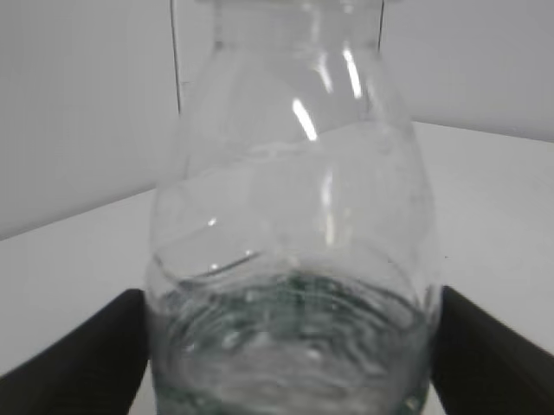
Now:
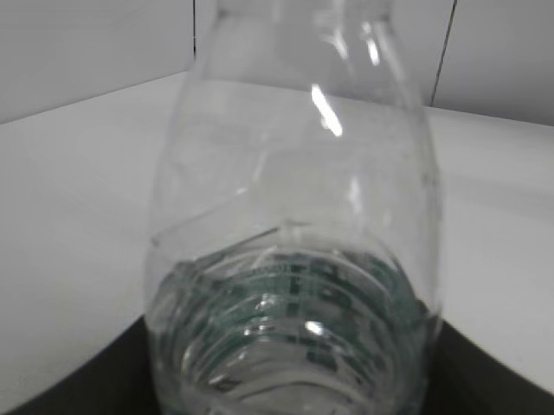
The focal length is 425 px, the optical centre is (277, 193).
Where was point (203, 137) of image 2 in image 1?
[399, 194]
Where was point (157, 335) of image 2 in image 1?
on the gripper
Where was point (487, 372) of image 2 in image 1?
on the gripper
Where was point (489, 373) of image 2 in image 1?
on the gripper
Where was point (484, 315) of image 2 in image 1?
out of view
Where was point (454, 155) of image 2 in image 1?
out of view
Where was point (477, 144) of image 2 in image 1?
out of view
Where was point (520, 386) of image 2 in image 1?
on the gripper
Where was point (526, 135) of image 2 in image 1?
out of view
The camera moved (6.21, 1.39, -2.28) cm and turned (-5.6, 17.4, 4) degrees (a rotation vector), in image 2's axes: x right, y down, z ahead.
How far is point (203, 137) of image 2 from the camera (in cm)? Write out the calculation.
In image 1: (399, 194)
Lens distortion: small
Without the rotation = (399, 194) rotated by (5.6, -17.4, -4) degrees = (265, 149)
Parallax in x = 265 - 203 = 62 px
Pixels from centre = 265 - 277 = -12 px
Depth = (focal length * move right - pixels from centre * move ahead) / parallax = (425 * 6.21 - (-12) * (-2.28)) / 62 = (2639.25 - 27.36) / 62 = 2611.89 / 62 = 42.1 cm
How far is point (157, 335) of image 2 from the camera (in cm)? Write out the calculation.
In image 1: it moves with the camera, so can't triangulate
Depth by eye: about 9.4 cm
